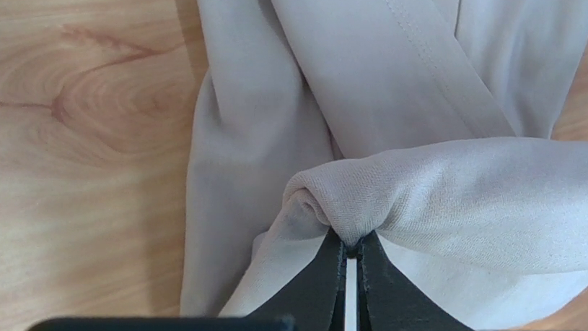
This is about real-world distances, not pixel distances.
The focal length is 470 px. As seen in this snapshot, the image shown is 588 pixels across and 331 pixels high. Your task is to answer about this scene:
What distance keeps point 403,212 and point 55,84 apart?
0.470ft

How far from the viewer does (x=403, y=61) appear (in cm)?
22.7

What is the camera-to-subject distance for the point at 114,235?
8.21 inches

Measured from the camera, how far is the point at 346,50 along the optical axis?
0.215 metres

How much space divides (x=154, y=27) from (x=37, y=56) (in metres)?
0.043

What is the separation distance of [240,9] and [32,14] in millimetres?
76

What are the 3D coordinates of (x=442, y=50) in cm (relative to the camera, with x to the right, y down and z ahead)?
(7.6, -5.9, 23.2)

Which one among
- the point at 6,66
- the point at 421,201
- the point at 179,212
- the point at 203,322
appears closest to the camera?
the point at 203,322

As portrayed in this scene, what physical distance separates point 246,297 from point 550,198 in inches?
4.26

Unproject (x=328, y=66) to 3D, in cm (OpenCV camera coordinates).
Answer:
(1.6, -4.4, 21.2)

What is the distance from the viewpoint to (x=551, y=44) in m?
0.270

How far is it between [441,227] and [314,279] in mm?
57

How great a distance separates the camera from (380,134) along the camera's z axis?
8.68 inches

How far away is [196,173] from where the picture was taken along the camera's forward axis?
0.206 metres

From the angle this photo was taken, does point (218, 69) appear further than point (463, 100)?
No

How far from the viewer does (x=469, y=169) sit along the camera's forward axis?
0.454ft

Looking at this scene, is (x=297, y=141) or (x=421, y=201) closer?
(x=421, y=201)

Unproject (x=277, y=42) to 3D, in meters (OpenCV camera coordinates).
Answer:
(-0.007, -0.054, 0.211)

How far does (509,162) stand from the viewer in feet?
0.470

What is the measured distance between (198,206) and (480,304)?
0.433 feet

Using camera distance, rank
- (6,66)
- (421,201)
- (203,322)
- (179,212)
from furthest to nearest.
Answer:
(179,212)
(6,66)
(421,201)
(203,322)

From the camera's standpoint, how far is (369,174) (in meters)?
0.132

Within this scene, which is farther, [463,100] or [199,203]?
[463,100]
